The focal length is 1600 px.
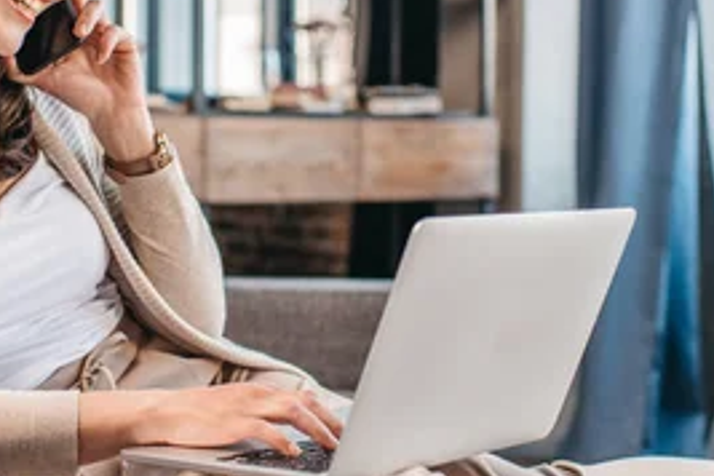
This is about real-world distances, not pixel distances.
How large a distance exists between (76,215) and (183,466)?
1.70 feet

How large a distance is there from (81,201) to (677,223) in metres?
2.24

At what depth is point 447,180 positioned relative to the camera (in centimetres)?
381

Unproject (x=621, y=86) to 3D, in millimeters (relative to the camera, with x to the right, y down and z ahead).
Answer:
(605, -346, 3689)

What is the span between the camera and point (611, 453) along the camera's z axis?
370cm

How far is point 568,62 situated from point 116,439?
298cm

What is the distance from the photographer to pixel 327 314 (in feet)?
7.45

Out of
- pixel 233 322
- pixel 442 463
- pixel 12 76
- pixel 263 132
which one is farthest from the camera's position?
pixel 263 132

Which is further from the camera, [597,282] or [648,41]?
[648,41]

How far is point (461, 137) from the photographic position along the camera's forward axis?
150 inches

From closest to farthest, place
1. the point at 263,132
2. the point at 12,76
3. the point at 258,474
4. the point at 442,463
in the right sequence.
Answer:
the point at 258,474
the point at 442,463
the point at 12,76
the point at 263,132

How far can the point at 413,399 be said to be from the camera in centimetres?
121

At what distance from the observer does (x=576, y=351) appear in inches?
58.8

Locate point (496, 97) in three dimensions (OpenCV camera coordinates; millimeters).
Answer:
(359, -363, 4152)

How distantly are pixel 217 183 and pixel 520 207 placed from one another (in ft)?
2.94

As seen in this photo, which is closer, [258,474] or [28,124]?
[258,474]

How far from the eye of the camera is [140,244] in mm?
1720

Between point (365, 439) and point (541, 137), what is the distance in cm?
298

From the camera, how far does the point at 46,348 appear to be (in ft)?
5.19

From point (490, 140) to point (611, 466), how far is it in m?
2.30

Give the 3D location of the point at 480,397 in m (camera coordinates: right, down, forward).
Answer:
(0.10, 0.13, 1.34)

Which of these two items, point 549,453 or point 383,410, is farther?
point 549,453

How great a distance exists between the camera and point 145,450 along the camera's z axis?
1.25m
